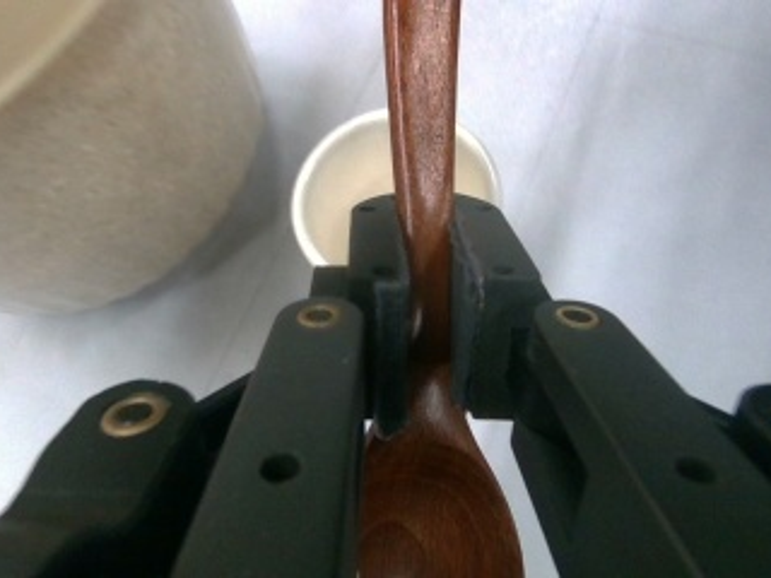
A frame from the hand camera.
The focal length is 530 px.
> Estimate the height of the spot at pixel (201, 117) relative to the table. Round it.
about 7 cm
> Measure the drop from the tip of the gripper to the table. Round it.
about 11 cm
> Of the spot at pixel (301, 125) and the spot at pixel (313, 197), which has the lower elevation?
the spot at pixel (301, 125)
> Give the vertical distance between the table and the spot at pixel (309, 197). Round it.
about 7 cm
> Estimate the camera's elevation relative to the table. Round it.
about 21 cm
